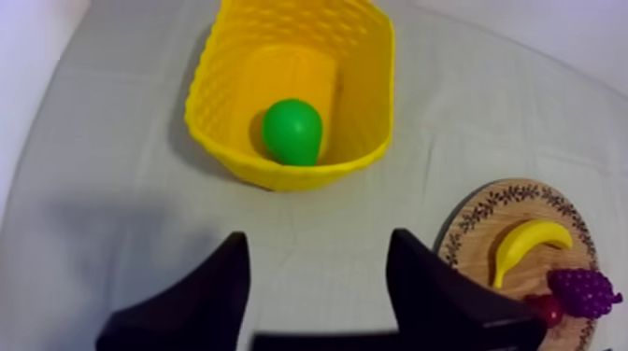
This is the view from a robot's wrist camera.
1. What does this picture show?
Dark gripper fingers reach over a pale cloth where a yellow basket holds a rounded green object, and a patterned wooden board holds a banana, a purple bunch of grapes and a small red item.
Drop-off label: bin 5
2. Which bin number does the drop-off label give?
Bin 5
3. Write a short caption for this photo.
A robot gripper above a table with a yellow basket and a round board of toy fruit.
4. How far into the scene is the spot at pixel (21, 261), counting from the camera?
34.4 centimeters
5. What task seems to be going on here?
Sorting or moving toy fruit
6. Is distance camera to the yellow basket at (214, 88) smaller than 17 centimeters? Return a boolean.
False
